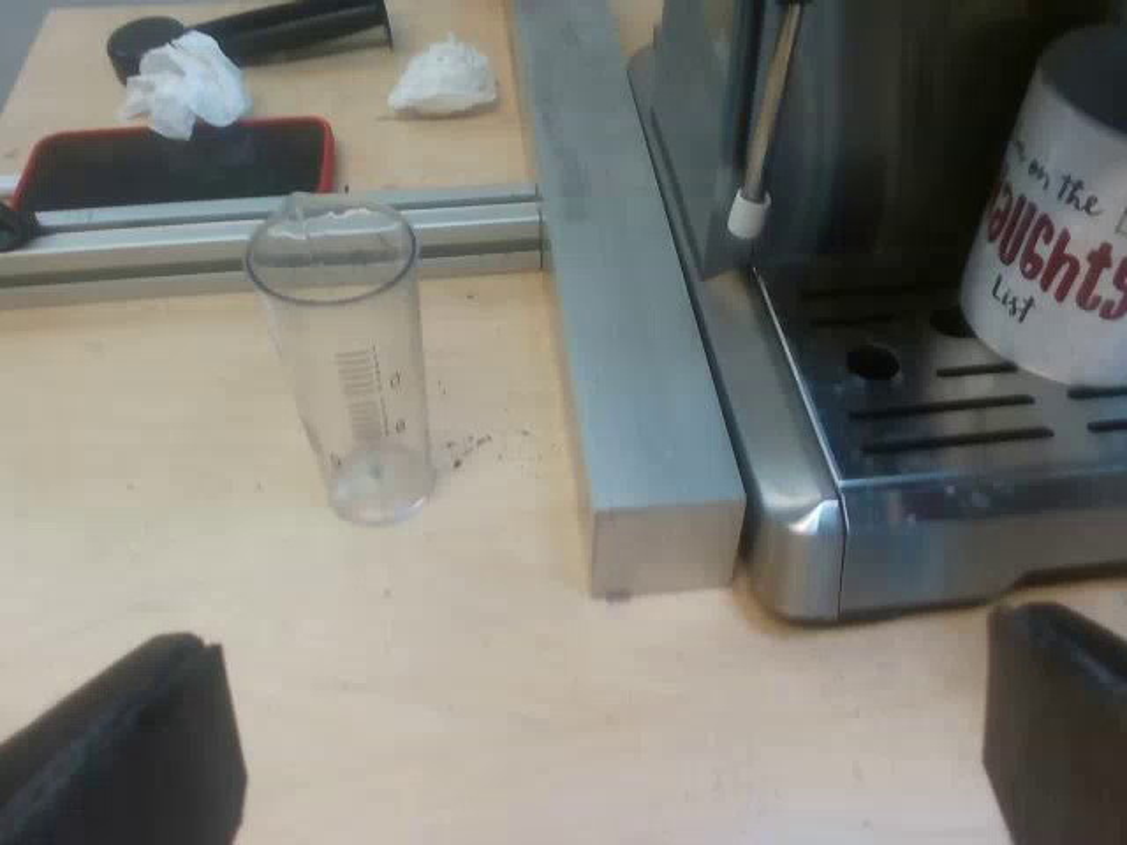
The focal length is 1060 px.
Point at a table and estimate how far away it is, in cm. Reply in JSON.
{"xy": [353, 617], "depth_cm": 37.7}
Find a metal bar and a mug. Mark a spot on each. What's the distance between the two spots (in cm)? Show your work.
Metal bar: at (617, 317), depth: about 41.1 cm
Mug: at (1057, 229), depth: about 34.2 cm
Gap across the image: about 13.8 cm
Depth gap = 41.1 - 34.2 = 6.9 cm
Distance = sqrt(gap across the image^2 + depth gap^2) = sqrt(13.8^2 + 6.9^2) = 15.4 cm
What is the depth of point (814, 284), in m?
0.412
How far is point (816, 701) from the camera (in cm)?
35.7
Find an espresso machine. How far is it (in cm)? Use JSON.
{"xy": [802, 529], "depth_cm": 34.5}
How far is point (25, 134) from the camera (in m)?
0.570
